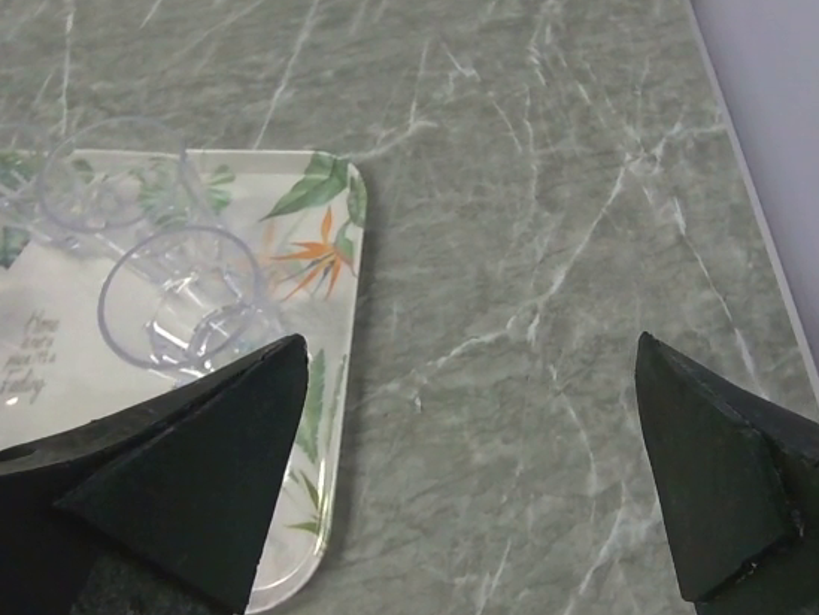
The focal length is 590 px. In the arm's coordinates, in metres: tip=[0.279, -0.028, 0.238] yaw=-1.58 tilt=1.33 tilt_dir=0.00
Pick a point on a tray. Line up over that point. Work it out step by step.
Tray: at (296, 206)
Going straight down, the gripper lands at: (488, 475)
Offset right in the picture ≈ -0.145 m
Offset up in the picture ≈ 0.190 m
Picture right, in the arm's axes = (cos(yaw), sin(yaw)) = (cos(-1.58), sin(-1.58)) = (-0.009, -1.000)
Picture up, in the arm's axes = (-sin(yaw), cos(yaw)) = (1.000, -0.009)
Move = offset right · picture right + offset up · picture up = -0.145 · (-0.009, -1.000) + 0.190 · (1.000, -0.009) = (0.191, 0.143) m
Goal = tip + move = (0.279, -0.028) + (0.191, 0.143) = (0.470, 0.115) m
Length of the move = √(0.191² + 0.143²) = 0.239 m
Already lined up (within 0.02 m)? 0.239 ≥ 0.02, so no
